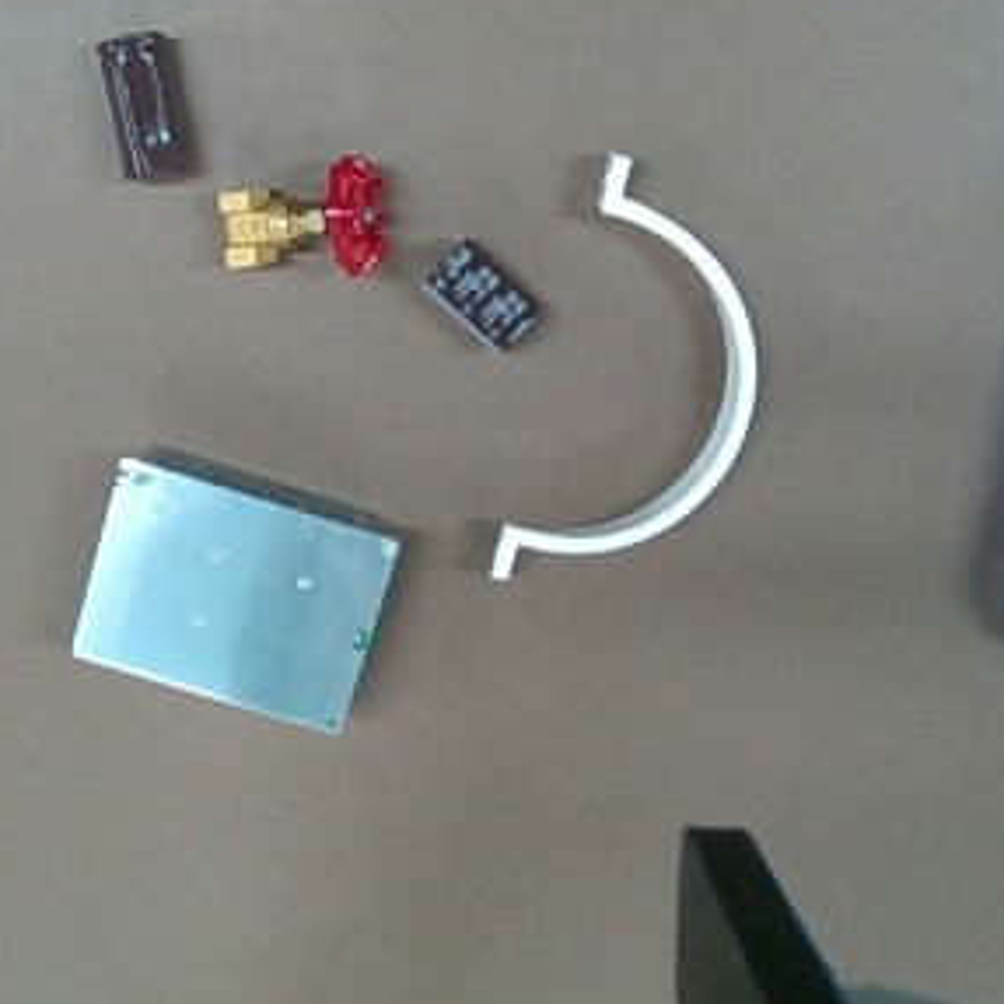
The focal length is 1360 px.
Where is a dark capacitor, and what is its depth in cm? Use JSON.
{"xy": [148, 106], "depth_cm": 59.2}
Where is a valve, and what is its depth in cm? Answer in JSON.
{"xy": [313, 222], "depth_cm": 59.8}
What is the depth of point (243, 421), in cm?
63.9
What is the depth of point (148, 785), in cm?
67.3
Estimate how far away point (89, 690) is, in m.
0.666
